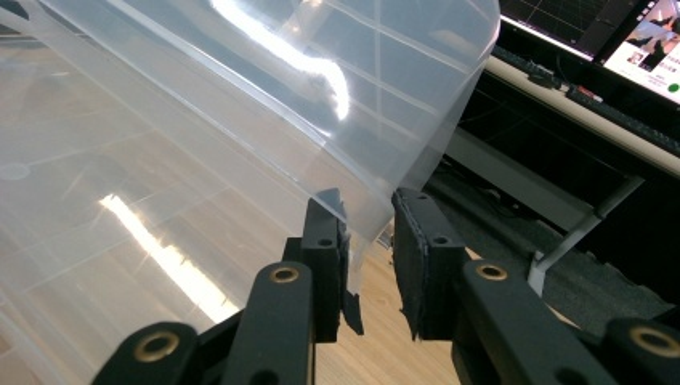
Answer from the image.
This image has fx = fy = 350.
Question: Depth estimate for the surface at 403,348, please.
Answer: Roughly 1 ft.

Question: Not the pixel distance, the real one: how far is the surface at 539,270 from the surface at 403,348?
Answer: Looks like 5 ft.

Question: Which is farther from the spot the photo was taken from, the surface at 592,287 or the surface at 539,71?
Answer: The more distant is the surface at 592,287.

